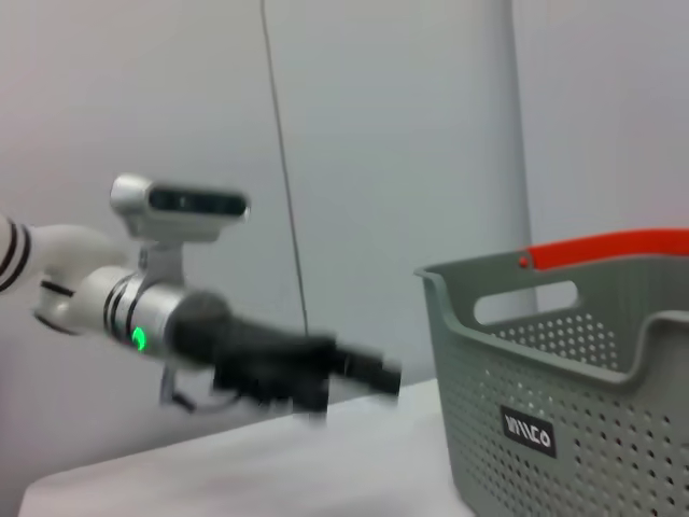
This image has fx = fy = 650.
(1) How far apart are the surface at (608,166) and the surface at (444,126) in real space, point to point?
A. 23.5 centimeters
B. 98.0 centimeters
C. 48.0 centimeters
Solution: A
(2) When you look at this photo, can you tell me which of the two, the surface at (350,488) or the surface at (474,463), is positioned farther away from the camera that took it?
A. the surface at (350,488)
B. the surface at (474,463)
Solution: A
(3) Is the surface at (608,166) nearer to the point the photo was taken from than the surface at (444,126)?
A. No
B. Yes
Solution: B
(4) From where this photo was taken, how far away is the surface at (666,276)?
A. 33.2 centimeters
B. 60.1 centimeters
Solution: B
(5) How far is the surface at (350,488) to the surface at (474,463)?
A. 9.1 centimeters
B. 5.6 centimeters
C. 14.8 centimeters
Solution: C
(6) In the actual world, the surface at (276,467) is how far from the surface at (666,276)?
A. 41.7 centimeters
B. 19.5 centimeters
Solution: A
